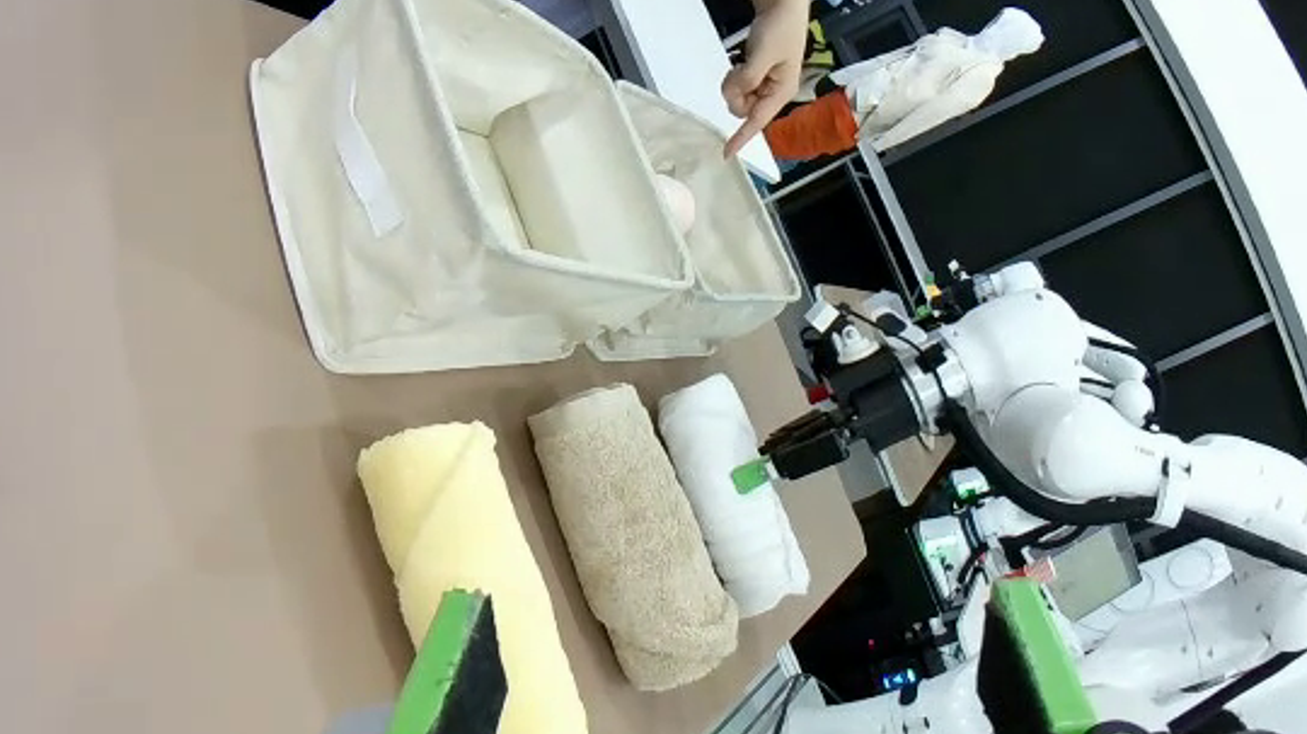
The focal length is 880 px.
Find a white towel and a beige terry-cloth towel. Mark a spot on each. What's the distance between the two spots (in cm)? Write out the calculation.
White towel: at (703, 422), depth: about 77.7 cm
Beige terry-cloth towel: at (654, 592), depth: about 55.9 cm
Offset in the image plane: about 10.0 cm
Depth offset = 77.7 - 55.9 = 21.8 cm
Distance = sqrt(offset in the image plane^2 + depth offset^2) = sqrt(10.0^2 + 21.8^2) = 24.0 cm
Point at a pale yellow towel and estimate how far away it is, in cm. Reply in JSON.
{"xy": [446, 519], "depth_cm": 41.8}
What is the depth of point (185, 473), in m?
0.35
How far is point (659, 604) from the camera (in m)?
0.56
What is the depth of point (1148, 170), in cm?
385.9
